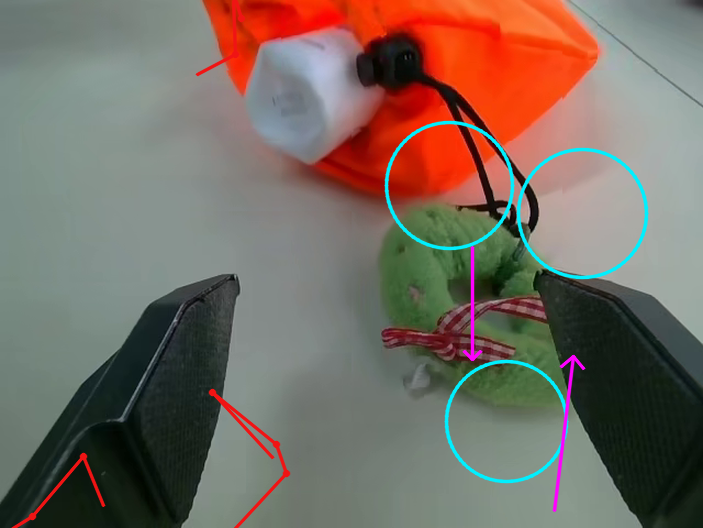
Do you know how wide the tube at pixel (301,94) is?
Looks like 1.7 inches.
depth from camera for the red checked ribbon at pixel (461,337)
4.9 inches or so.
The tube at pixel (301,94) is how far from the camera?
The depth is 5.7 inches.
